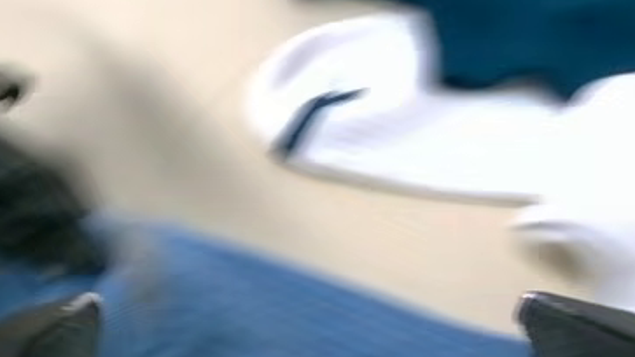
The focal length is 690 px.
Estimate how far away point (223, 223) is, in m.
0.22
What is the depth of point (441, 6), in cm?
25.0
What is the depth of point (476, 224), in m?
0.21
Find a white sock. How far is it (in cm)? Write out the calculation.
Position in the image: (347, 102)
Edge pixels: (258, 73), (551, 128)
Size in pixels = sqrt((551 - 258)^2 + (128 - 73)^2) = 298 px
Physical size ≈ 10.2 cm
Depth = focal length * physical size / size in pixels = 690 * 10.2 / 298 = 23.6 cm
